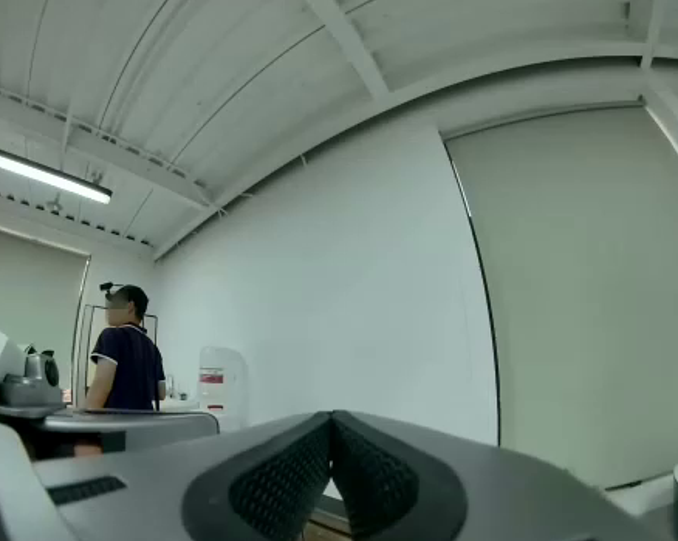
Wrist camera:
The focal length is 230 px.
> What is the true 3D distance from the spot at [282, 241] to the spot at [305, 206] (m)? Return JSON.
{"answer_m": 0.31}
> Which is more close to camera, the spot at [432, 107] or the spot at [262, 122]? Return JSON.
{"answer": "spot at [432, 107]"}
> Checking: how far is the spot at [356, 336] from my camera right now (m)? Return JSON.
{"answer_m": 1.15}
